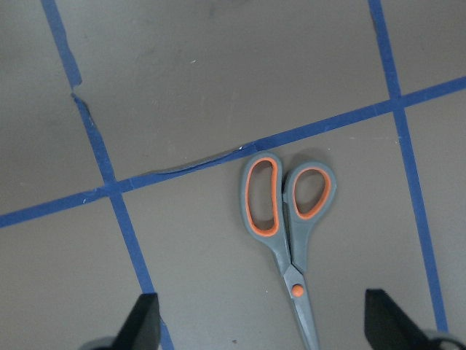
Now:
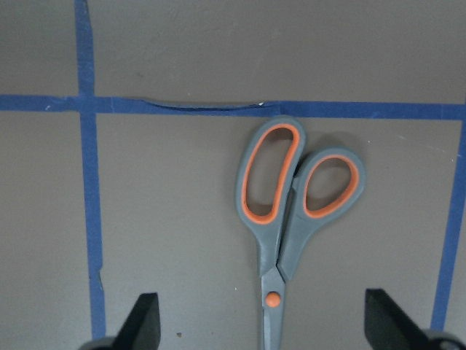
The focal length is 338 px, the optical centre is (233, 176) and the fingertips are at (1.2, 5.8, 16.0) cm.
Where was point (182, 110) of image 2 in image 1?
[184, 171]
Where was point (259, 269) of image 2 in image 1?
[279, 270]
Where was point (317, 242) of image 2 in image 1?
[317, 235]
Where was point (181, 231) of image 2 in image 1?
[212, 260]
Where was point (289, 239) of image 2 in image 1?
[294, 240]
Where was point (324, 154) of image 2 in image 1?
[299, 169]
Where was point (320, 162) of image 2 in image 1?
[297, 176]
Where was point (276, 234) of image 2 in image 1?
[283, 240]
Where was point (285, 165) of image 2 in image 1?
[273, 187]
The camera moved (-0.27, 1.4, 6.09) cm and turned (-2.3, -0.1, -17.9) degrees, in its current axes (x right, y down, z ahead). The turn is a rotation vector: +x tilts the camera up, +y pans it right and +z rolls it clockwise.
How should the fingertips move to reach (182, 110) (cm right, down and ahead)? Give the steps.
In image 1: (184, 171)
Lens distortion: small
Corrected for the turn = (184, 171) rotated by (2.3, 0.1, 17.9) degrees = (191, 143)
Parallax in y = 143 − 110 = 33 px
Pixels from centre = 143 − 176 = -33 px
Depth = (focal length × move down − pixels from centre × move ahead) / parallax = (338 × 1.4 − (-33) × 6.09) / 33 = (473.2 − (-200.97)) / 33 = 674.17 / 33 = 20.4 cm
Right of the camera = (x − centre x) × depth / focal length = (182 − 233) × 20.4 / 338 = -3.1 cm
Down from the camera = (y − centre y) × depth / focal length = (110 − 176) × 20.4 / 338 = -4.0 cm
From the fingertips = (right, down, depth) − fingertips = (-3.1, -4.0, 20.4) − (1.2, 5.8, 16.0) = (-4.3, -9.8, 4.4) cm
Between the fingers? no
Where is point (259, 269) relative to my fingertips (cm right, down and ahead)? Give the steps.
In image 1: (279, 270)
Lens distortion: small
Corrected for the turn = (279, 270) rotated by (2.3, 0.1, 17.9) degrees = (250, 265)
Parallax in x = 250 − 259 = -9 px, too small to triangulate
Depth ≈ 22.1 cm
Right of the camera = (x − centre x) × depth / focal length = (259 − 233) × 22.1 / 338 = 1.7 cm
Down from the camera = (y − centre y) × depth / focal length = (269 − 176) × 22.1 / 338 = 6.1 cm
From the fingertips = (right, down, depth) − fingertips = (1.7, 6.1, 22.1) − (1.2, 5.8, 16.0) = (0.5, 0.3, 6.1) cm
Between the fingers? no
